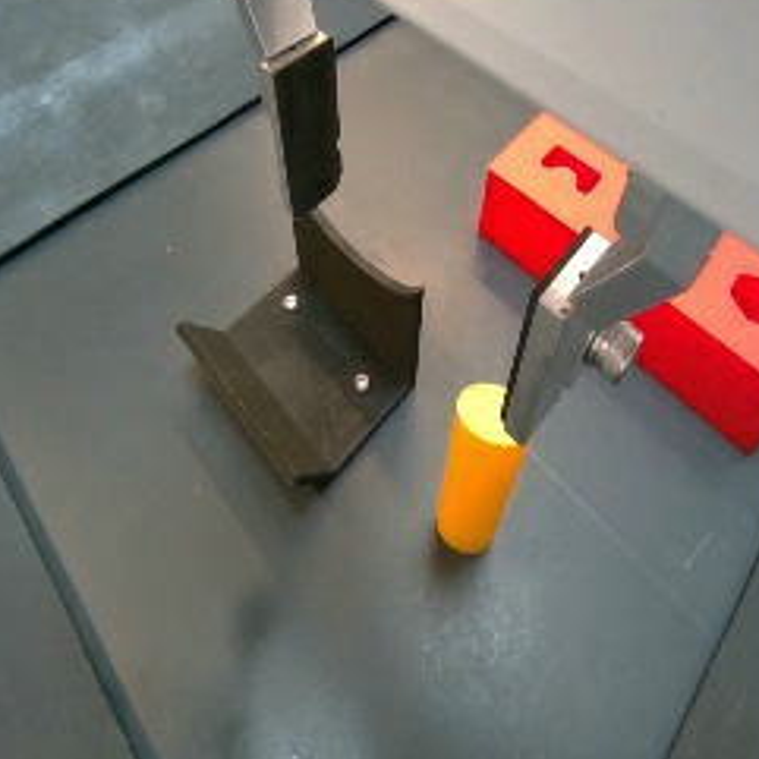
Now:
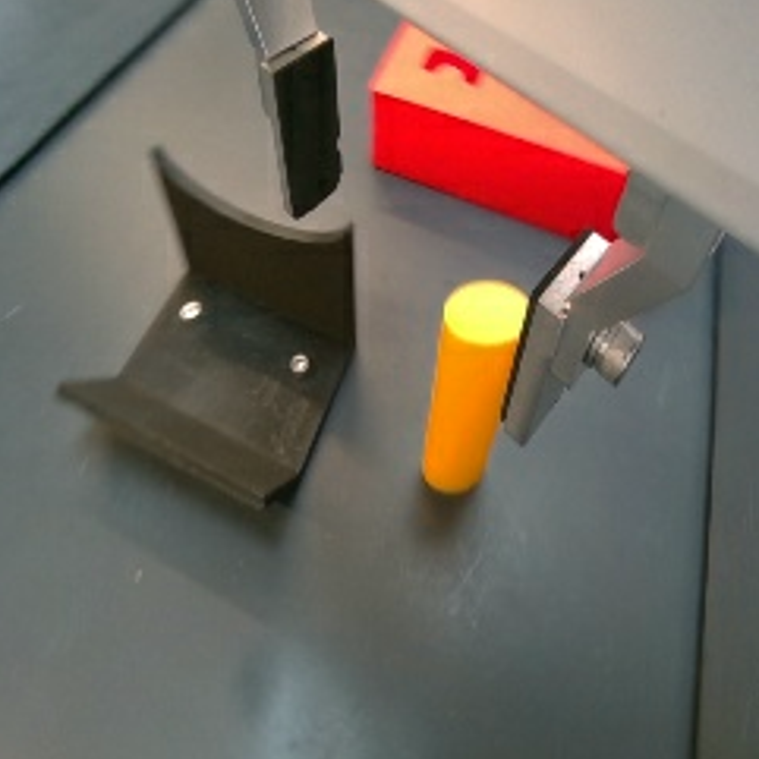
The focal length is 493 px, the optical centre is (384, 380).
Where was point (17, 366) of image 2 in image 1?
[160, 294]
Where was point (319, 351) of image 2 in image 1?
[381, 377]
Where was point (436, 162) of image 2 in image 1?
[533, 250]
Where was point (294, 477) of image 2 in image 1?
[328, 472]
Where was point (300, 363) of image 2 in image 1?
[361, 382]
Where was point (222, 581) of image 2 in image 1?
[254, 527]
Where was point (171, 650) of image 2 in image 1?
[204, 560]
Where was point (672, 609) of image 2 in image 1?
out of view
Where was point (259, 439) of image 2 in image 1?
[313, 429]
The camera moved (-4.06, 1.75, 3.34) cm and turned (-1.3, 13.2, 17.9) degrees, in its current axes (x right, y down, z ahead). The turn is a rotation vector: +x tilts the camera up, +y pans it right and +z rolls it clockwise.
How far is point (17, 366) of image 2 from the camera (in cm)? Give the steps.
Same point in image 1: (160, 294)
Lens distortion: small, but non-square pixels can throw off triangulation
Depth ~ 29.4 cm
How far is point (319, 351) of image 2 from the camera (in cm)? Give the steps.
Same point in image 1: (381, 377)
Lens distortion: small
Without the rotation = (381, 377) rotated by (1.3, -13.2, -17.9) degrees = (264, 385)
Disparity in x = 264 - 319 = -55 px
Pixels from centre = 264 - 384 = -120 px
Depth = (focal length * move right - pixels from centre * move ahead) / disparity = (493 * (-4.06) - (-120) * 3.34) / (-55) = (-2001.58 - (-400.8)) / (-55) = -1600.78 / (-55) = 29.1 cm
